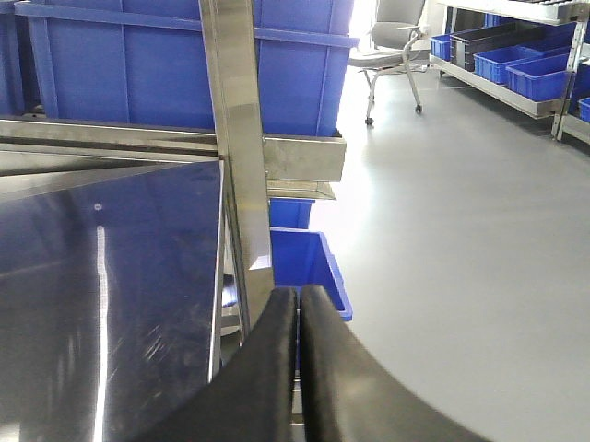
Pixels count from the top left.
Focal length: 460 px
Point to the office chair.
(392,41)

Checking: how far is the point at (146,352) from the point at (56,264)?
15 centimetres

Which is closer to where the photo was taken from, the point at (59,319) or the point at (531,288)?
The point at (59,319)

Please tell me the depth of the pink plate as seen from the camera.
I can't spot any pink plate.

